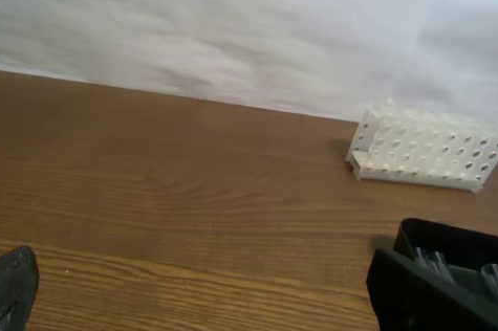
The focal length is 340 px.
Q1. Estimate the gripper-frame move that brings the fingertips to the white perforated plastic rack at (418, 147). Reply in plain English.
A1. You'd move 27.4cm to the right, 12.4cm down and 32.8cm forward.

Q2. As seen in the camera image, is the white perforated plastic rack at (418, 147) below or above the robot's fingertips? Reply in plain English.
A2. In the camera image, the white perforated plastic rack at (418, 147) is above the robot's fingertips.

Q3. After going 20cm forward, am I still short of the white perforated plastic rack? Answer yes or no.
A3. Yes.

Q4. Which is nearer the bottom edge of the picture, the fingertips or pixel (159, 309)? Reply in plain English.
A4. Pixel (159, 309) is closer to the bottom edge than the fingertips.

